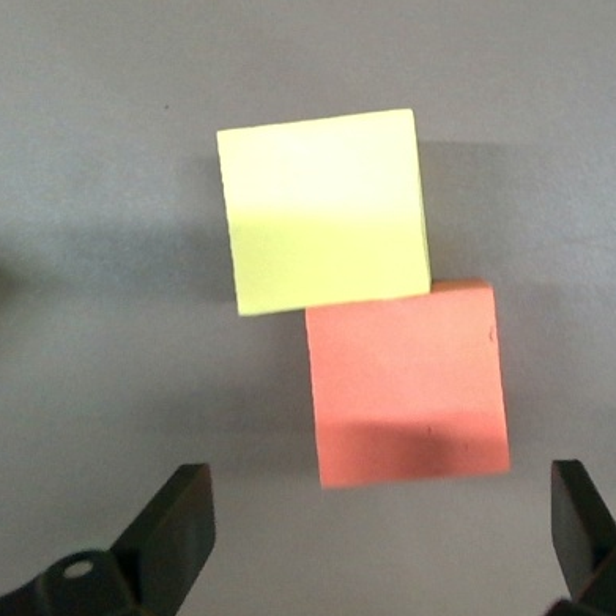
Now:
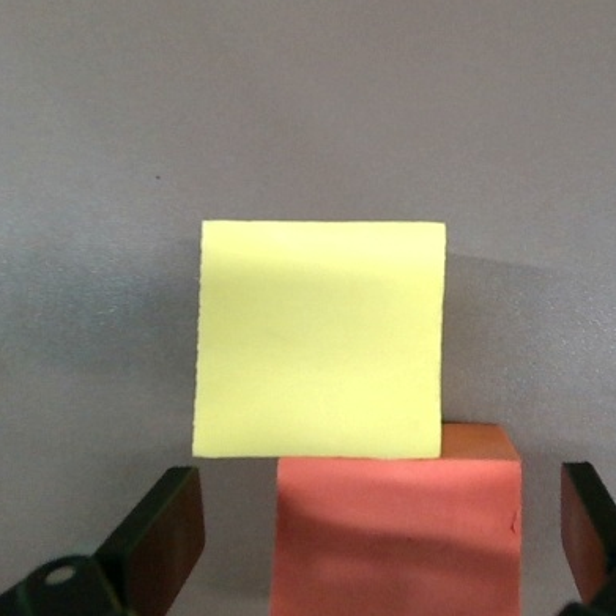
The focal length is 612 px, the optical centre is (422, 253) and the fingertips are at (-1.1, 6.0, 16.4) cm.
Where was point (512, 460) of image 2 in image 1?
[486, 288]
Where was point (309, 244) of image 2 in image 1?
[304, 138]
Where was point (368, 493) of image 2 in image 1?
[377, 327]
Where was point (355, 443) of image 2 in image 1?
[362, 289]
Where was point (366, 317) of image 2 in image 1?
[358, 190]
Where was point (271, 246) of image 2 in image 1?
[274, 144]
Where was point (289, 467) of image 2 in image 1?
[314, 316]
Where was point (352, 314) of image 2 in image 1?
[345, 188]
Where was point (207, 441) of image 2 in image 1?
[248, 302]
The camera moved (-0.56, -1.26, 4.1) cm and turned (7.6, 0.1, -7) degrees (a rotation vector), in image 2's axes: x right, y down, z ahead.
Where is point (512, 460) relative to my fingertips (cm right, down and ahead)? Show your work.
Same point in image 1: (486, 288)
Lens distortion: small
With the camera's turn undone = (486, 288) rotated by (-7.6, -0.1, 7) degrees = (476, 378)
Shift in y = 378 - 460 = -82 px
Pixels from centre = 378 - 253 = 125 px
Depth = (focal length * move down - pixels from centre * move ahead) / shift = (612 * (-1.26) - 125 * 4.1) / (-82) = (-771.12 - 512.5) / (-82) = -1283.62 / (-82) = 15.7 cm
Right of the camera = (x - centre x) * depth / focal length = (512 - 422) * 15.7 / 612 = 2.3 cm
Down from the camera = (y - centre y) * depth / focal length = (460 - 253) * 15.7 / 612 = 5.3 cm
From the fingertips = (right, down, depth) - fingertips = (2.3, 5.3, 15.7) - (-1.1, 6.0, 16.4) = (3.4, -0.7, -0.7) cm
Between the fingers? maybe
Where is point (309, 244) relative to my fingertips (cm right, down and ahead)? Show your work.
Same point in image 1: (304, 138)
Lens distortion: small
With the camera's turn undone = (304, 138) rotated by (-7.6, -0.1, 7) degrees = (315, 207)
Shift in y = 207 - 244 = -37 px
Pixels from centre = 207 - 253 = -46 px
Depth = (focal length * move down - pixels from centre * move ahead) / shift = (612 * (-1.26) - (-46) * 4.1) / (-37) = (-771.12 - (-188.6)) / (-37) = -582.52 / (-37) = 15.7 cm
Right of the camera = (x - centre x) * depth / focal length = (309 - 422) * 15.7 / 612 = -2.9 cm
Down from the camera = (y - centre y) * depth / focal length = (244 - 253) * 15.7 / 612 = -0.2 cm
From the fingertips = (right, down, depth) - fingertips = (-2.9, -0.2, 15.7) - (-1.1, 6.0, 16.4) = (-1.8, -6.2, -0.7) cm
Between the fingers? no
